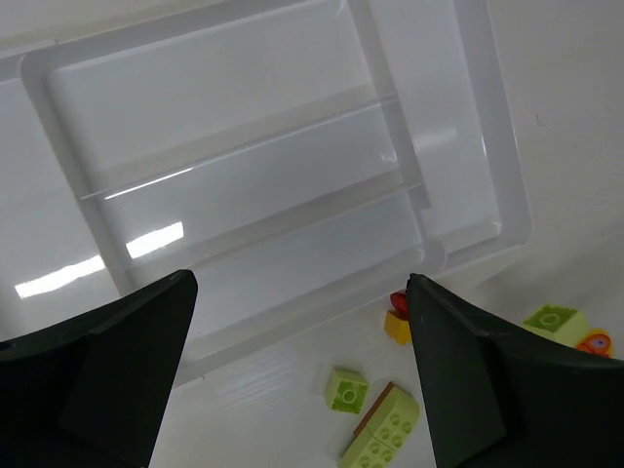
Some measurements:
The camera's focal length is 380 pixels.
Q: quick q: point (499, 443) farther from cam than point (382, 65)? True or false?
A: False
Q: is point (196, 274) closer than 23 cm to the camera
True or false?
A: False
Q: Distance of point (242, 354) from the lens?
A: 34.3 cm
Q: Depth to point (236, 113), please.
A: 32.2 cm
